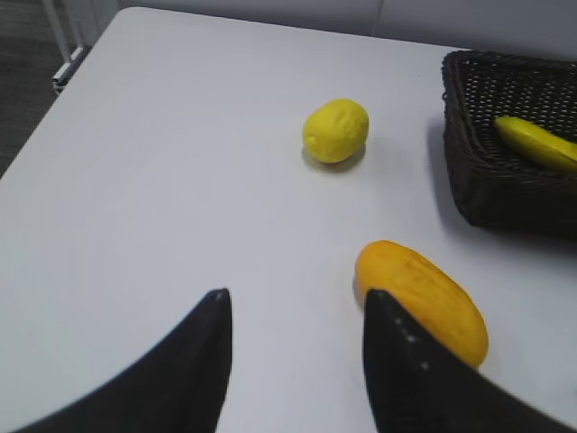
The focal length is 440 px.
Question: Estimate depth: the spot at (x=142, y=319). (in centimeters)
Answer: 35.8 cm

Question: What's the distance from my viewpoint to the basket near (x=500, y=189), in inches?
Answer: 14.9 in

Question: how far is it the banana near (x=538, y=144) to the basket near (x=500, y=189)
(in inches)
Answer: 5.0 in

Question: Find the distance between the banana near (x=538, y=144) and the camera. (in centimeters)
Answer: 46.3 cm

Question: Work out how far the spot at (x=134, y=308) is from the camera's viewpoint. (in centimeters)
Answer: 36.3 cm

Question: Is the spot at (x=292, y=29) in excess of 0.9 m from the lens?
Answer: nope

